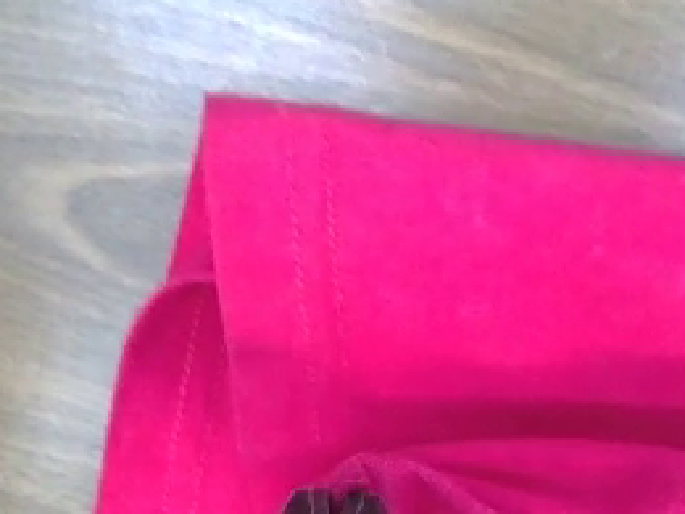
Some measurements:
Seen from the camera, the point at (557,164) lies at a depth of 18.6 centimetres.
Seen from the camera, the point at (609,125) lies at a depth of 19.1 centimetres.
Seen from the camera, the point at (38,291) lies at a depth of 20.8 centimetres.
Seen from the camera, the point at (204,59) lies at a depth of 19.8 centimetres.
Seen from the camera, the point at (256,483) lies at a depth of 20.4 centimetres.
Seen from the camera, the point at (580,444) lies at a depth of 19.7 centimetres.
